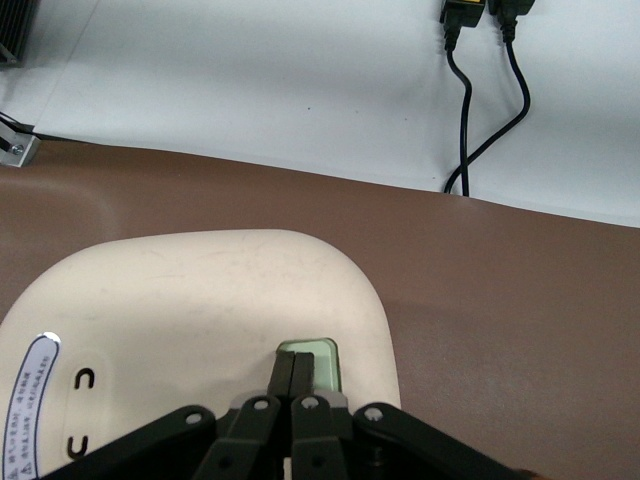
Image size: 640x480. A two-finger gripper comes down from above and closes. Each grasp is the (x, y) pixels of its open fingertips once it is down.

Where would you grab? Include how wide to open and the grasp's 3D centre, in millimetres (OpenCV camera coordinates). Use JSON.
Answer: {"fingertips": [[448, 146], [474, 148]], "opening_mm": 27, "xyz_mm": [141, -96, 394]}

